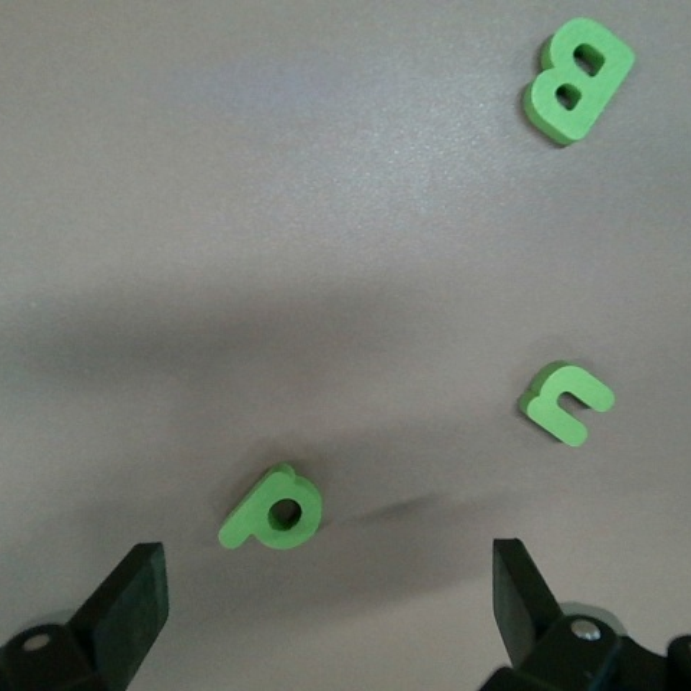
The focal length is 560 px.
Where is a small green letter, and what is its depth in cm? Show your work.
Pixel: (567, 97)
Opposite edges: (542, 58), (607, 102)
Size in the image = √((607 - 542)² + (102 - 58)²) = 78 px
True size ≈ 2.3 cm
Distance = focal length × true size / size in the image = 560 × 2.3 / 78 = 16.5 cm
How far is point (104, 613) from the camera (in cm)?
11.5
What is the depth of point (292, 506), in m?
0.186
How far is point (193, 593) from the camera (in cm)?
18.9
